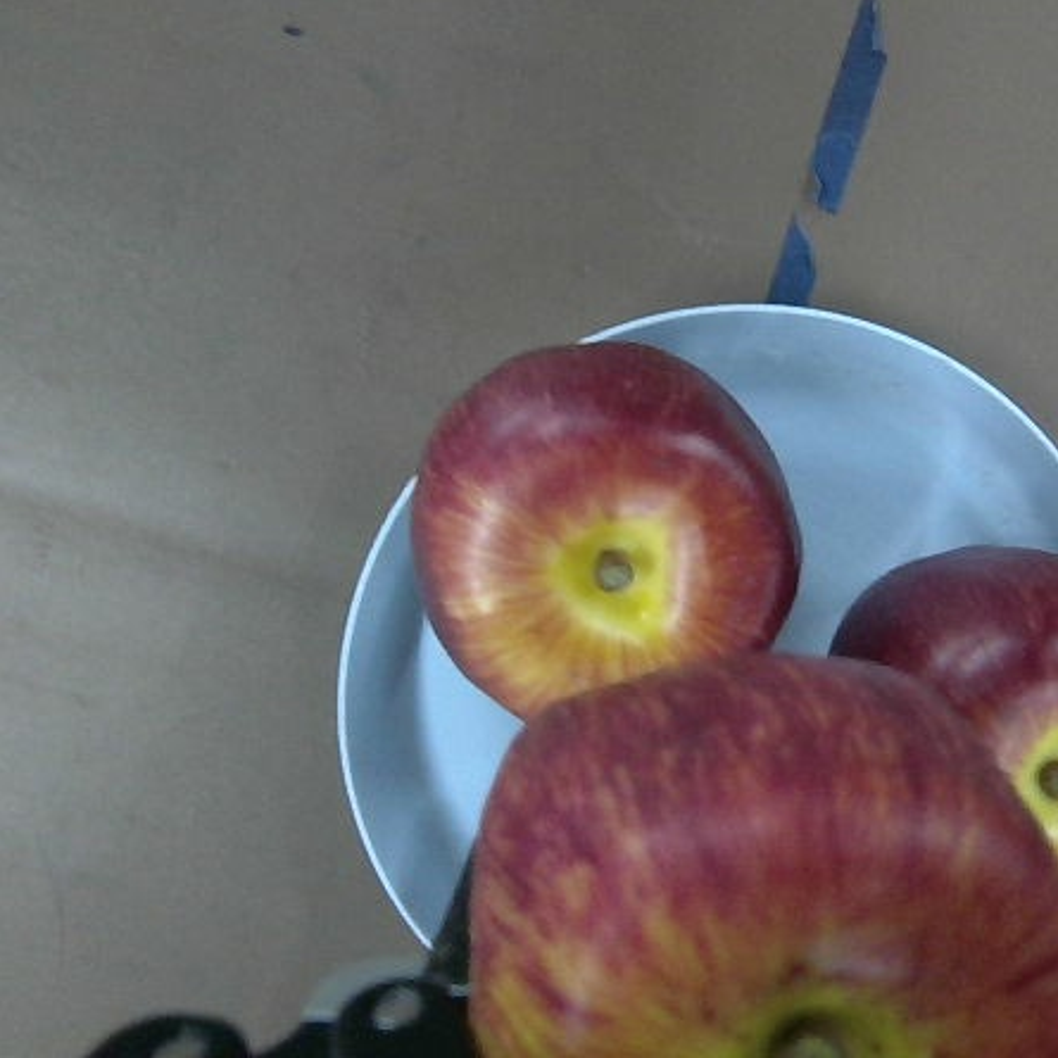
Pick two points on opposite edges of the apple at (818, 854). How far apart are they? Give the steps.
True size ≈ 6.1 cm
Edges: (474, 854), (1052, 854)
Size in pixels = 1052 - 474 = 578 px
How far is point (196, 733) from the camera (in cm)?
26.6
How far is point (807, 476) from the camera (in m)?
0.261
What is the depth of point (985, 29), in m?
0.256
